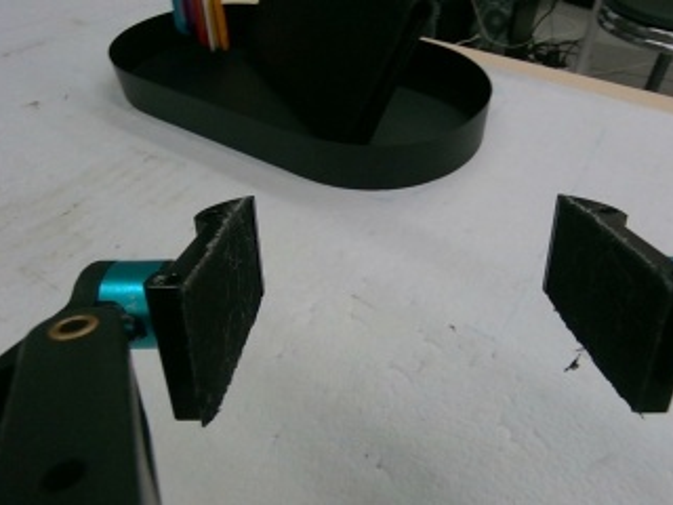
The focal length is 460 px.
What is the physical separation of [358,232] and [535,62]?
1.853 metres

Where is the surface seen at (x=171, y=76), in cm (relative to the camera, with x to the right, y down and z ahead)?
(-13.3, -14.3, 38.0)

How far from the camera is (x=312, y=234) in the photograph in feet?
0.783

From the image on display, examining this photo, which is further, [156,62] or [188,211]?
[156,62]

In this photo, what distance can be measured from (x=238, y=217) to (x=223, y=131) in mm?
207

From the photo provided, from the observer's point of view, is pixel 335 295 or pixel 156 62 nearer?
pixel 335 295

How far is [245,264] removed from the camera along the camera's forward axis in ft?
0.354

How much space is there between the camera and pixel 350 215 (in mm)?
248

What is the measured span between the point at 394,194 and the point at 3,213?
0.217 metres

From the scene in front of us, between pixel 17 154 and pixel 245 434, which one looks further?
pixel 17 154

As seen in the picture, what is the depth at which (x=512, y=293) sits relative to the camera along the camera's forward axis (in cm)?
20.4

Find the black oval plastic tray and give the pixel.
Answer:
[427,135]

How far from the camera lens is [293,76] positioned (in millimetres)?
333

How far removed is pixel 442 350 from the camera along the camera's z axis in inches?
7.29

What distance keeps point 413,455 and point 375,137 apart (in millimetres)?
207

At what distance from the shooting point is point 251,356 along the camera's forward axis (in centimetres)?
18.9

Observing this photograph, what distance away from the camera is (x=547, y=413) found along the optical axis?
0.163 metres

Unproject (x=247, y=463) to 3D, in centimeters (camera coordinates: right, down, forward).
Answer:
(-3.0, 7.2, 15.8)
